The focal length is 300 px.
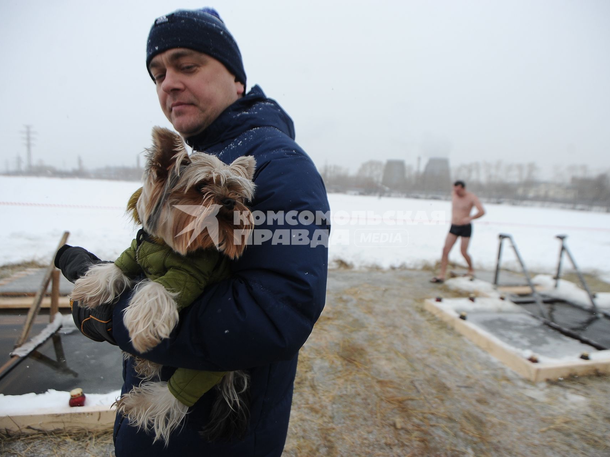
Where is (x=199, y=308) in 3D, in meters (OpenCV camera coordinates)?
(-0.43, 0.33, 1.24)

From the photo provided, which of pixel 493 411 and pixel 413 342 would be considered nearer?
pixel 493 411

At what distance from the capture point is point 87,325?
1484 millimetres

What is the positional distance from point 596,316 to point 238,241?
8214 mm

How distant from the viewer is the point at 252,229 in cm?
135

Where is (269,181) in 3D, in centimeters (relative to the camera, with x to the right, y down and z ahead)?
(-15, -20, 130)

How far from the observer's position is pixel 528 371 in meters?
4.22

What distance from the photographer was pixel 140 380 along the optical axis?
1798 millimetres

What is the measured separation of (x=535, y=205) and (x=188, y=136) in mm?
54048

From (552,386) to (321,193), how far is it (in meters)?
4.82

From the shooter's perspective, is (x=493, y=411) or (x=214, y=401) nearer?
(x=214, y=401)

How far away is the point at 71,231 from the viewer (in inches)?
417

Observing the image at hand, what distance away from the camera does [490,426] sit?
11.1 ft

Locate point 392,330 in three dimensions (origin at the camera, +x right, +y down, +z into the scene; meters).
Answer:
(1.60, 1.88, 5.57)

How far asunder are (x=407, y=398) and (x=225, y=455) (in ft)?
10.1

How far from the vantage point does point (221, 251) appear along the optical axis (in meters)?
1.44

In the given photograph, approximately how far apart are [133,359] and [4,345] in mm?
4103

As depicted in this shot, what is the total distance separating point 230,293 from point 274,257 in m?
0.22

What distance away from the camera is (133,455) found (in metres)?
1.50

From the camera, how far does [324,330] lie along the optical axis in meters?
5.42

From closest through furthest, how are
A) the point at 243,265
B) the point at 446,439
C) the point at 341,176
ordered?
the point at 243,265 < the point at 446,439 < the point at 341,176

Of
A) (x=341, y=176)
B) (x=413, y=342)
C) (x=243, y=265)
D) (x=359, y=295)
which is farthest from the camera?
(x=341, y=176)

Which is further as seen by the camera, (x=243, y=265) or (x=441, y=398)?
(x=441, y=398)
